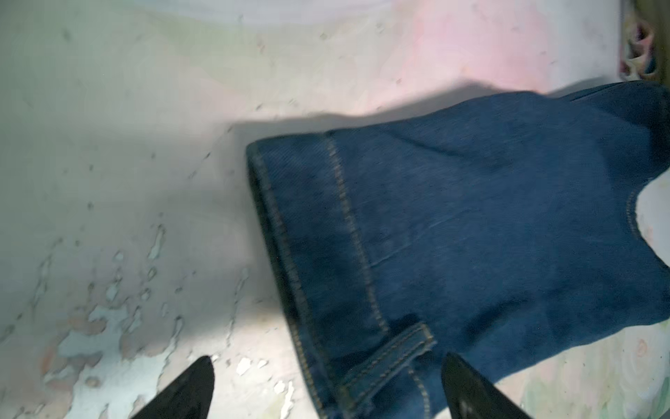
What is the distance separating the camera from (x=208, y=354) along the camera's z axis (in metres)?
0.13

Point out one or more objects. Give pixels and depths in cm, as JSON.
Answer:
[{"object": "waistband", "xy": [308, 236], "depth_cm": 12.8}]

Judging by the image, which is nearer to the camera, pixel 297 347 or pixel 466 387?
pixel 466 387

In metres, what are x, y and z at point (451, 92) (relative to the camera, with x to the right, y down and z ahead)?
(0.102, -0.102, 0.193)

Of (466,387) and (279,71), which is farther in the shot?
(279,71)

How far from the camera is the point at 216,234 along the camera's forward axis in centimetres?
12.7

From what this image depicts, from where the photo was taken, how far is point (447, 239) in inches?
6.28

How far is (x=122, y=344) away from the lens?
0.369ft

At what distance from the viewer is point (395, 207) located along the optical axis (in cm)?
14.3

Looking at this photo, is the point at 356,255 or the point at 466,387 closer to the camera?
the point at 466,387

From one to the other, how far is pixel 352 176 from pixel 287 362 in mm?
110

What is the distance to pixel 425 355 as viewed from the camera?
0.490ft

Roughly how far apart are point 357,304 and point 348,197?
58 millimetres

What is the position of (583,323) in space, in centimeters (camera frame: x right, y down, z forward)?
(22.9, 8.1, 20.9)

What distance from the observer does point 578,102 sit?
0.746 ft

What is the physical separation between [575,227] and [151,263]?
32.9cm

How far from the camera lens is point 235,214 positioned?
0.429 feet

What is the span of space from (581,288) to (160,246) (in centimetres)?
33.6
